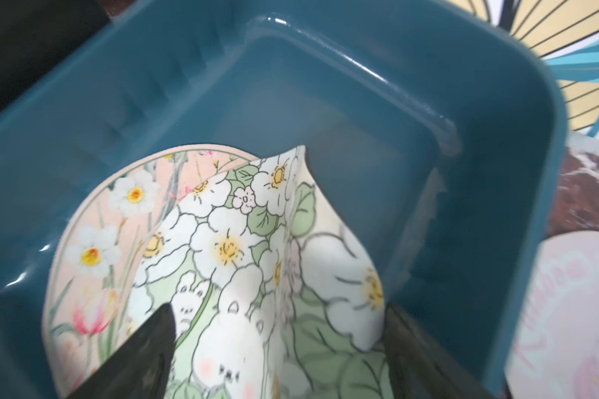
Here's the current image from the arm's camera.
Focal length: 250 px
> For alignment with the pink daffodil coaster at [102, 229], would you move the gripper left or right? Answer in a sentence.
To center on the pink daffodil coaster at [102, 229], the arm must translate left.
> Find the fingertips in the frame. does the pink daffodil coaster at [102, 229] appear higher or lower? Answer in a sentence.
The pink daffodil coaster at [102, 229] is higher in the frame.
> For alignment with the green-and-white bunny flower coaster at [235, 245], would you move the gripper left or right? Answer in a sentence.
To center on the green-and-white bunny flower coaster at [235, 245], the arm must translate left.
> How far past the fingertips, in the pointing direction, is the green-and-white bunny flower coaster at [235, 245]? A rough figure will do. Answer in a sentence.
Looking down the gripper's axis, the fingertips are behind the green-and-white bunny flower coaster at [235, 245] by 7 cm.
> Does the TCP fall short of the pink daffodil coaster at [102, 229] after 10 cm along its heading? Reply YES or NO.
NO
